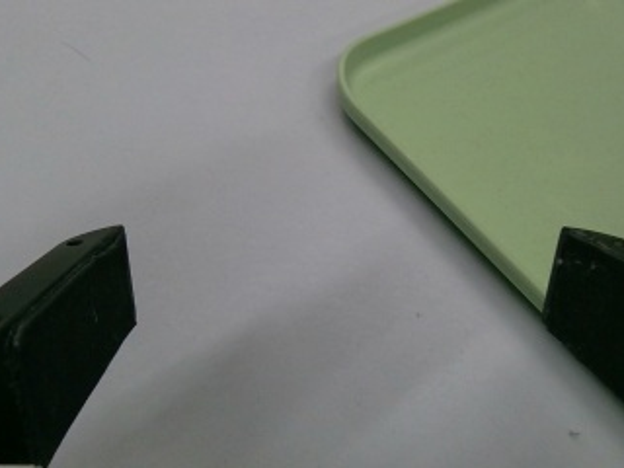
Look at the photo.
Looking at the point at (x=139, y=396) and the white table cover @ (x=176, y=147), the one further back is the white table cover @ (x=176, y=147).
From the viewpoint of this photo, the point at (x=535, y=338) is 15.1 centimeters away.
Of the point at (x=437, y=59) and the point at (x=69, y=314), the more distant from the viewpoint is the point at (x=437, y=59).
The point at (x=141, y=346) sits 13.3 centimeters from the camera.
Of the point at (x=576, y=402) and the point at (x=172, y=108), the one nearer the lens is the point at (x=576, y=402).
